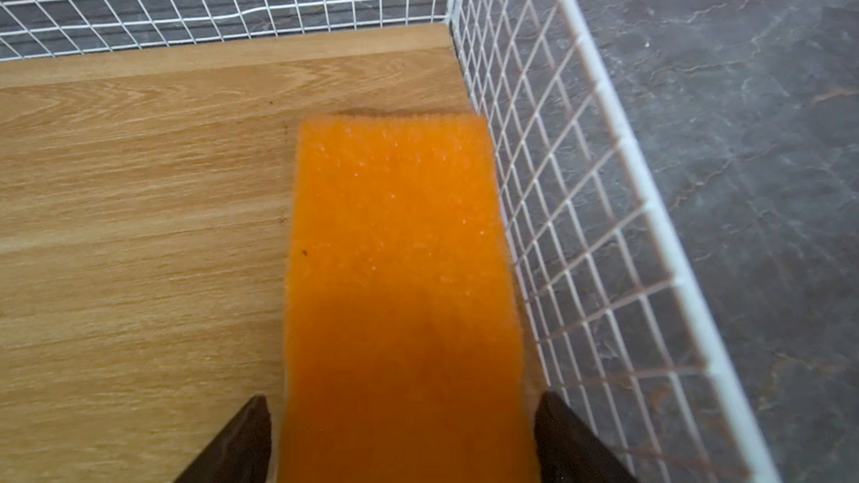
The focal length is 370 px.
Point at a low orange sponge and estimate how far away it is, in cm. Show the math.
Location: (402, 255)
Edge pixels: (284, 328), (521, 328)
Apparent size = 521 − 284 = 237 px
Physical size ≈ 6.8 cm
Depth = focal length × physical size / apparent size = 370 × 6.8 / 237 = 10.6 cm
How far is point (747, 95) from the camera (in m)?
0.185
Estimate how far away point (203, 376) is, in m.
0.117
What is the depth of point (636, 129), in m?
0.175
